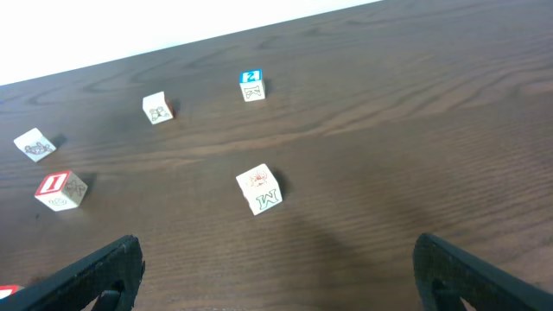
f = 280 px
**Question:** Quick one: depth of pixel (390,125) (centimetres)? Tell me briefly.
**Answer:** Close to 31.3 centimetres.

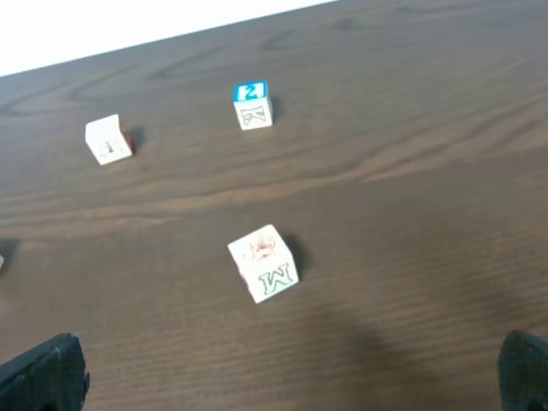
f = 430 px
**Question:** Quick one: depth of pixel (520,182) (centimetres)? Tell me briefly.
**Answer:** Close to 29.0 centimetres.

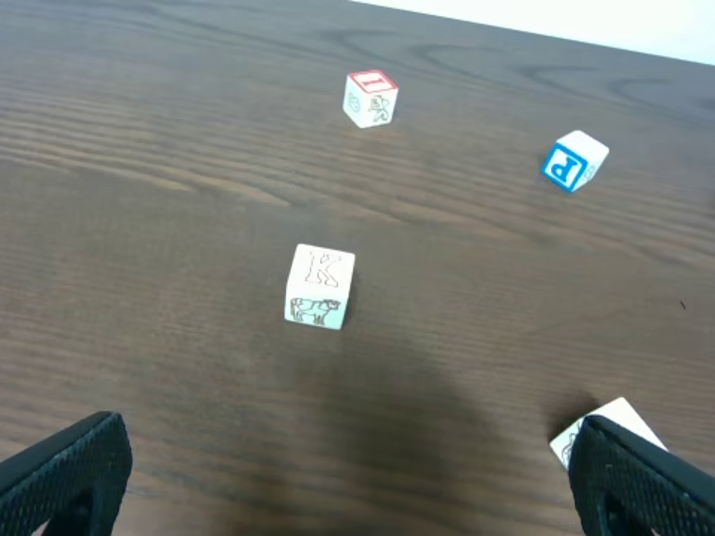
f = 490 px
**Question:** Quick one: depth of pixel (46,182) (centimetres)? Tell me briefly.
**Answer:** Close to 28.9 centimetres.

